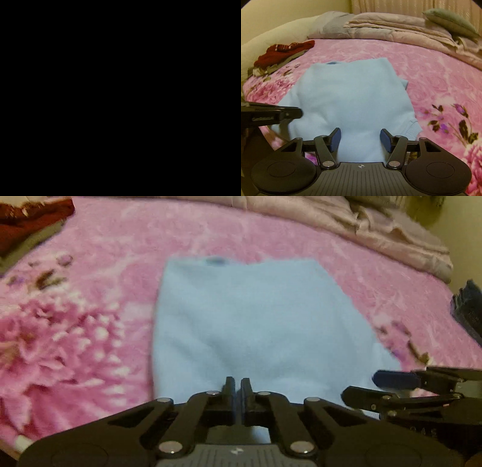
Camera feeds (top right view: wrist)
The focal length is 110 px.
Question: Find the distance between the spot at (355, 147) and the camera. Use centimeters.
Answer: 13.9

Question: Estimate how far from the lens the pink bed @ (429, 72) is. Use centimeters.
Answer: 32.1

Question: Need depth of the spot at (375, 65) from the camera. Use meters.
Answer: 0.234

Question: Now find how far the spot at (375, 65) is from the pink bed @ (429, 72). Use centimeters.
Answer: 22.1

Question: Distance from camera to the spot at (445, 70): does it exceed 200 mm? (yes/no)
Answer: Yes

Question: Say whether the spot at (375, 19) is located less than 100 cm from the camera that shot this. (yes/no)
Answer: Yes

